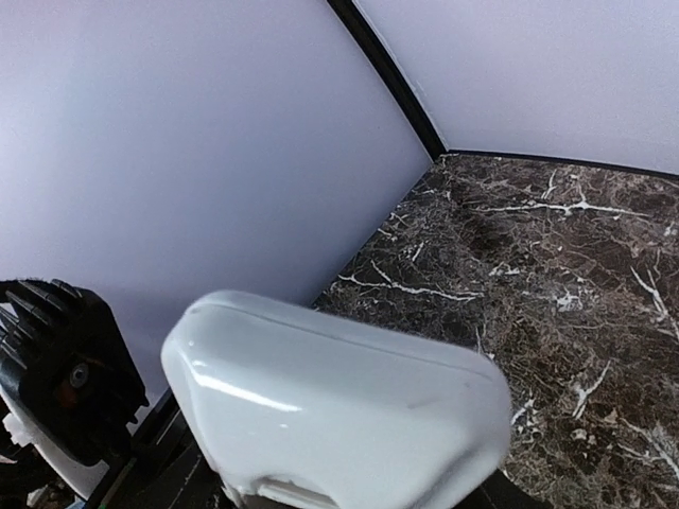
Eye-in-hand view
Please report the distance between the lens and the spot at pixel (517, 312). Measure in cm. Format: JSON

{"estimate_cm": 40.2}

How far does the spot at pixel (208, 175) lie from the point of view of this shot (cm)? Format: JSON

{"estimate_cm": 57.0}

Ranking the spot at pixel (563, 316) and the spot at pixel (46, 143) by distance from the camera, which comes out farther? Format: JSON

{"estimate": "spot at pixel (46, 143)"}

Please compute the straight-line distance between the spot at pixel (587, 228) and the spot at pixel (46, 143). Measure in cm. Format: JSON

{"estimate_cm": 79.2}

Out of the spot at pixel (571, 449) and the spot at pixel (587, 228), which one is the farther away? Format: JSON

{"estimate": "spot at pixel (587, 228)"}

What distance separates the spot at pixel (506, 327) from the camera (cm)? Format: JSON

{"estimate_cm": 39.7}

